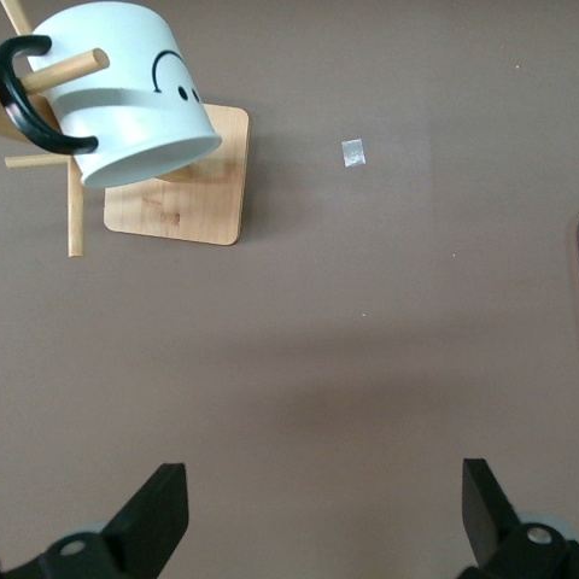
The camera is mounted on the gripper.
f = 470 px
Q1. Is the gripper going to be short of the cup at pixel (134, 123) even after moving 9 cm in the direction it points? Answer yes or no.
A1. Yes.

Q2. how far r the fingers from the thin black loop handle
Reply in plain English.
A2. About 23.3 cm from the thin black loop handle.

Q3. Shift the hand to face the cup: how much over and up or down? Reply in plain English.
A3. About 11.7 cm left and 15.1 cm up.

